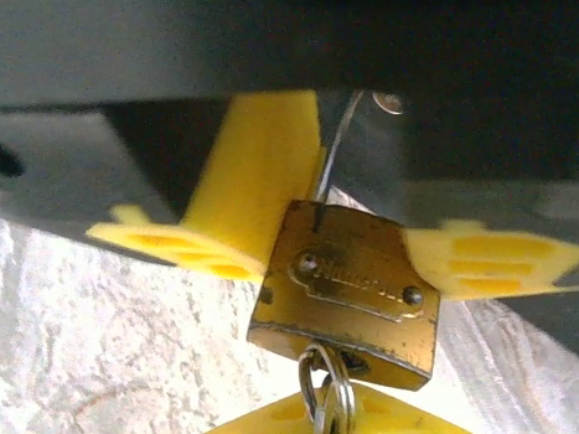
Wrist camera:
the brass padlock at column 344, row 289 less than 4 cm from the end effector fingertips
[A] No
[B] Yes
B
